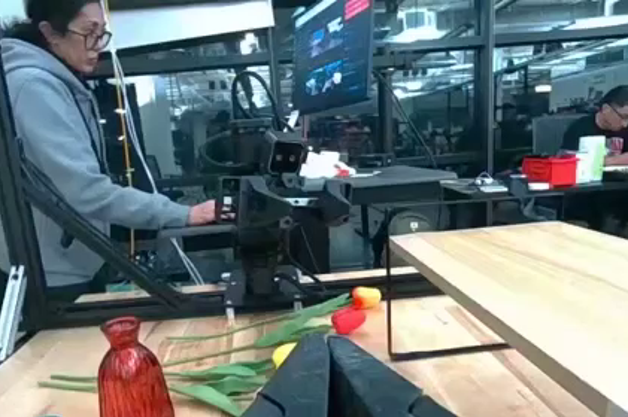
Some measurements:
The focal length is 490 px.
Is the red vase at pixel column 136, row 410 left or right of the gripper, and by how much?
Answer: 15 cm to the left
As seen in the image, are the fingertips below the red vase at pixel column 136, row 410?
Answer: no
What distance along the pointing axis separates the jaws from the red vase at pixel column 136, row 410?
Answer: approx. 28 cm
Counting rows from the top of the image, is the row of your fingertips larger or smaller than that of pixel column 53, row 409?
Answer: smaller
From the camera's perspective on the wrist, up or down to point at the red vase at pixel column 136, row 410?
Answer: down
